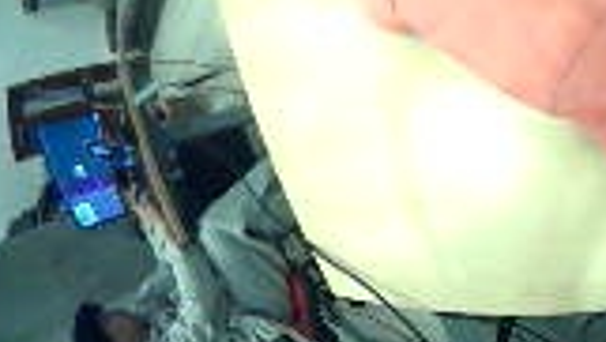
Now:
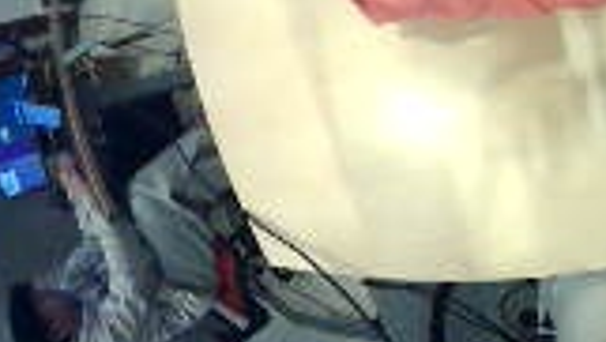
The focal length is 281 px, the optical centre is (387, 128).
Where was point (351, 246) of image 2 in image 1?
[420, 276]
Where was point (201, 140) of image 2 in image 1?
[269, 175]
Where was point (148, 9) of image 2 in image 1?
[213, 50]
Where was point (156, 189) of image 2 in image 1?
[229, 223]
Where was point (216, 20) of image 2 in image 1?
[271, 56]
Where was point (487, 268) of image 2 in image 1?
[569, 301]
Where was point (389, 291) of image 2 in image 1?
[461, 322]
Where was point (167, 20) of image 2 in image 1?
[228, 58]
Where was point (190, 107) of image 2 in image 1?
[261, 140]
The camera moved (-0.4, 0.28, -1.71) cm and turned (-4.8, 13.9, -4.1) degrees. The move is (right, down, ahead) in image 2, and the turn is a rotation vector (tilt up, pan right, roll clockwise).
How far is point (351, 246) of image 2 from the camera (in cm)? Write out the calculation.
Same point in image 1: (420, 276)
Lens distortion: too large to triangulate
Depth ≈ 31.4 cm
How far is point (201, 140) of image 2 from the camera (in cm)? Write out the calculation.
Same point in image 1: (269, 175)
Lens distortion: too large to triangulate
Depth ≈ 95.4 cm
